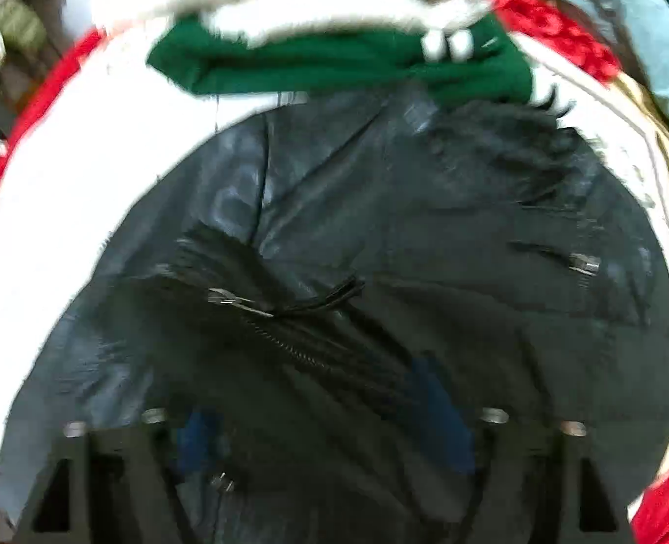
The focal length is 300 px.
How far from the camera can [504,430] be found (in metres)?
0.066

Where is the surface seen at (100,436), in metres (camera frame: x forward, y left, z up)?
(0.057, 0.068, -0.048)

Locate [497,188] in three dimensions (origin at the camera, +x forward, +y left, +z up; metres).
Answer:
(0.155, -0.098, 0.050)

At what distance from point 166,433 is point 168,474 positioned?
0.65 inches

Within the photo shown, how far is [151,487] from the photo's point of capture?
0.141 ft

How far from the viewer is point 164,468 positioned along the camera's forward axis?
0.052m

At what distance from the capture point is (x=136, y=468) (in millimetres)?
47

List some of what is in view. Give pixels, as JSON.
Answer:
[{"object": "green garment", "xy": [336, 60]}, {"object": "black leather jacket", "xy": [375, 246]}, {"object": "light blue garment", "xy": [645, 30]}]

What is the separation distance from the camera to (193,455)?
0.064 meters

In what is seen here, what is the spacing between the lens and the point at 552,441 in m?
0.059

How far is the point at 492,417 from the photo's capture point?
0.237ft

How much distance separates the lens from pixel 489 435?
65 mm
